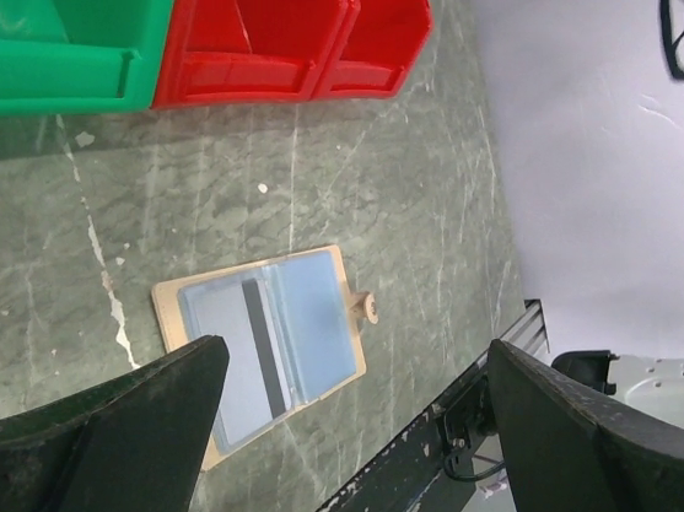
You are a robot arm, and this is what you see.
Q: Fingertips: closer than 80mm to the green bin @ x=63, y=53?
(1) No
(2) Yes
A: (1)
